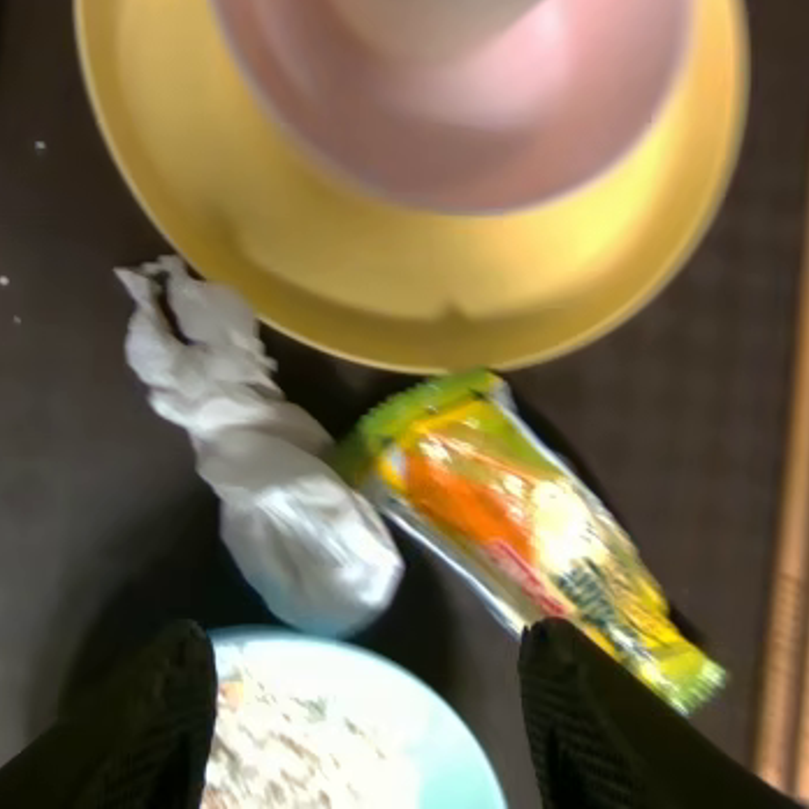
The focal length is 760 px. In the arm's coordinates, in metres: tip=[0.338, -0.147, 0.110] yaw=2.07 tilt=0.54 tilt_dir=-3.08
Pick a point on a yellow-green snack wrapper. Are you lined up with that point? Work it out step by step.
Yellow-green snack wrapper: pixel (443, 457)
Spot straight below the gripper: (265, 542)
Offset right in the image ≈ 0.047 m
Offset up in the image ≈ 0.020 m
Image right, in the arm's axes = (cos(yaw), sin(yaw)) = (cos(2.07), sin(2.07)) = (-0.479, 0.878)
Image up, in the arm's axes = (-sin(yaw), cos(yaw)) = (-0.878, -0.479)
Move = offset right · image right + offset up · image up = 0.047 · (-0.479, 0.878) + 0.020 · (-0.878, -0.479) = (-0.040, 0.032) m
New position = tip + move = (0.338, -0.147) + (-0.040, 0.032) = (0.298, -0.115) m
Distance to move = √((-0.040)² + 0.032²) = 0.051 m
Lined up (within 0.02 m)? 0.051 ≥ 0.02, so no
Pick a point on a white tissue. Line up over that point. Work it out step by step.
White tissue: pixel (304, 534)
Spot straight below the gripper: (265, 542)
Offset right in the image ≈ 0.009 m
Offset up in the image ≈ 0.003 m
Image right, in the arm's axes = (cos(yaw), sin(yaw)) = (cos(2.07), sin(2.07)) = (-0.479, 0.878)
Image up, in the arm's axes = (-sin(yaw), cos(yaw)) = (-0.878, -0.479)
Move = offset right · image right + offset up · image up = 0.009 · (-0.479, 0.878) + 0.003 · (-0.878, -0.479) = (-0.007, 0.006) m
New position = tip + move = (0.338, -0.147) + (-0.007, 0.006) = (0.331, -0.141) m
Distance to move = √((-0.007)² + 0.006²) = 0.009 m
Lined up already (within 0.02 m)? 0.009 < 0.02, so yes
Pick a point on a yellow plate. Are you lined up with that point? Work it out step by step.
Yellow plate: pixel (418, 290)
Spot straight below the gripper: (265, 542)
Offset right in the image ≈ 0.044 m
Offset up in the image ≈ 0.066 m
Image right, in the arm's axes = (cos(yaw), sin(yaw)) = (cos(2.07), sin(2.07)) = (-0.479, 0.878)
Image up, in the arm's axes = (-sin(yaw), cos(yaw)) = (-0.878, -0.479)
Move = offset right · image right + offset up · image up = 0.044 · (-0.479, 0.878) + 0.066 · (-0.878, -0.479) = (-0.079, 0.007) m
New position = tip + move = (0.338, -0.147) + (-0.079, 0.007) = (0.259, -0.140) m
Distance to move = √((-0.079)² + 0.007²) = 0.079 m
Lined up (within 0.02 m)? 0.079 ≥ 0.02, so no
